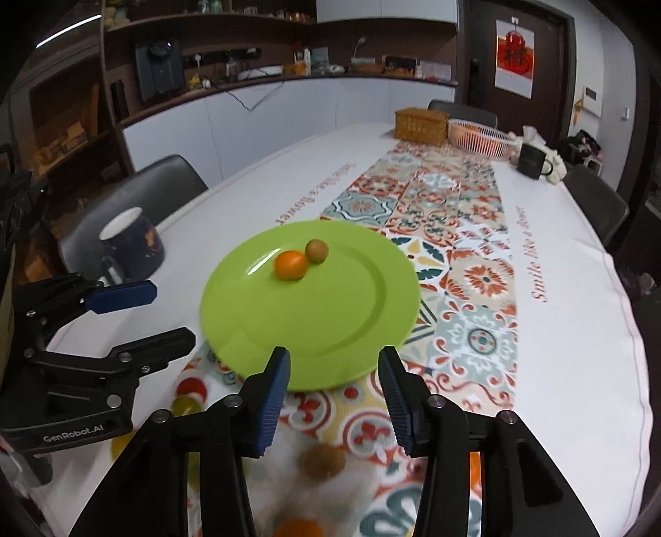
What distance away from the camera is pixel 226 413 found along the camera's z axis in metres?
0.071

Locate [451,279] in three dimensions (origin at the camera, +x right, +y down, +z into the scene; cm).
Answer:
(13.5, -0.6, 27.2)

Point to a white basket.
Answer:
[481, 139]

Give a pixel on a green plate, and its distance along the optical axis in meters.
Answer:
(331, 326), 0.229 meters

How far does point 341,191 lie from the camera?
43.3 centimetres

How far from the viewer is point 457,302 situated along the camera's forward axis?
248mm

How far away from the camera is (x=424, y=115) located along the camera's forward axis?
642 mm

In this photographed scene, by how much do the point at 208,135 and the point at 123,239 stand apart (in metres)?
0.898

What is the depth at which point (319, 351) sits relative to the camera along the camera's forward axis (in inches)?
8.29

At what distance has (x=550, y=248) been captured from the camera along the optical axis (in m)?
0.311

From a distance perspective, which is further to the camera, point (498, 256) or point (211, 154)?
point (211, 154)

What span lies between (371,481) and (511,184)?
0.669m

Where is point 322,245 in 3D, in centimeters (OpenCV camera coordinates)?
(-1.3, -4.3, 27.9)

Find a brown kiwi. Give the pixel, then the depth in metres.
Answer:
(317, 251), 0.276 metres

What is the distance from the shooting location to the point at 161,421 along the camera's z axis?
6.1 cm

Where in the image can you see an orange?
[298,529]

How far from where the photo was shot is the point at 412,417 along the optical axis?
7.4 centimetres

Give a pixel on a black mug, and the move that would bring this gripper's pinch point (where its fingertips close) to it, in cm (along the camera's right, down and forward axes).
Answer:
(533, 162), offset (58.1, -39.3, 38.0)

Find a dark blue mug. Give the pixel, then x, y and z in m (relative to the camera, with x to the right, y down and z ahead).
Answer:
(132, 244), at (-0.267, -0.053, 0.257)

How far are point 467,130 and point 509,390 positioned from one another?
77.4 centimetres

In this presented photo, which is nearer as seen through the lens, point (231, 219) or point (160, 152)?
point (231, 219)

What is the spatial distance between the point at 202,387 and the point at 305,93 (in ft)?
5.521

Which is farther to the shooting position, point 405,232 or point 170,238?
point 170,238
